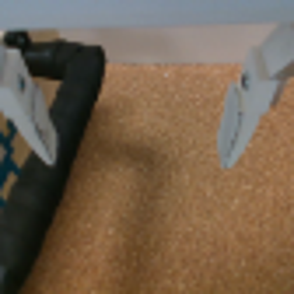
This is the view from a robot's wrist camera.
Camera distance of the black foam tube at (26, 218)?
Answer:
8.5 inches
